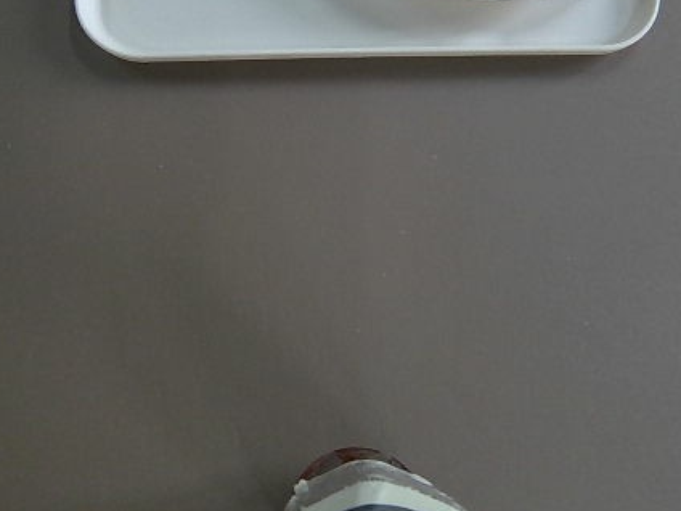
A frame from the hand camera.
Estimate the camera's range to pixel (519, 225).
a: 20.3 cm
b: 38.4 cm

b

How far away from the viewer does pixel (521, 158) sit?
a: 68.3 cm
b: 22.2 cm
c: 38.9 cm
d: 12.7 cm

c

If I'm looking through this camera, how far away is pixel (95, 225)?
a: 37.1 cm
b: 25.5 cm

a

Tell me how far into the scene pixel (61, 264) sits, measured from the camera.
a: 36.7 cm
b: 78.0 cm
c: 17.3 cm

a

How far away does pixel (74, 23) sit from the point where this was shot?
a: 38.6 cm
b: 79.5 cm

a

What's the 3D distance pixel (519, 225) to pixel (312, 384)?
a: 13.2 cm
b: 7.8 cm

a

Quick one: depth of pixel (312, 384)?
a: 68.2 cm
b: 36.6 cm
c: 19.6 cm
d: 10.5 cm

b

